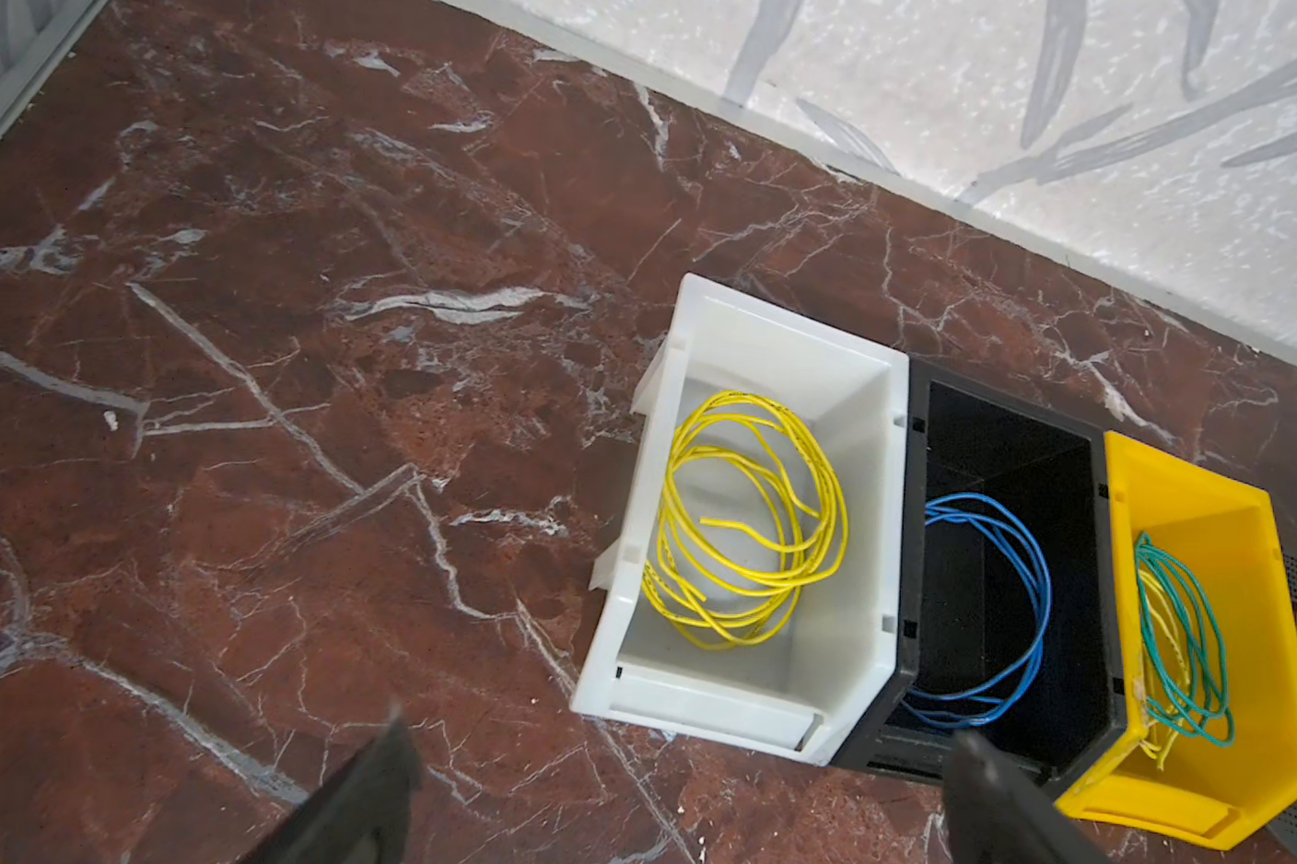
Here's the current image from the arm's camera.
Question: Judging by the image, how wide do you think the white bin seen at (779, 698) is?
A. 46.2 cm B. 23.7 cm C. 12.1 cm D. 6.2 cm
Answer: C

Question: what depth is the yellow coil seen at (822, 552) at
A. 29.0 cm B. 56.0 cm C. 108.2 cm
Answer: A

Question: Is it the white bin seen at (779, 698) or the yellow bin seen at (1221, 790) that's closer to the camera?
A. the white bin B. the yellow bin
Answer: A

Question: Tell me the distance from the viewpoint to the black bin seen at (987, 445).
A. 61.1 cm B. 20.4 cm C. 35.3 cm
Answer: C

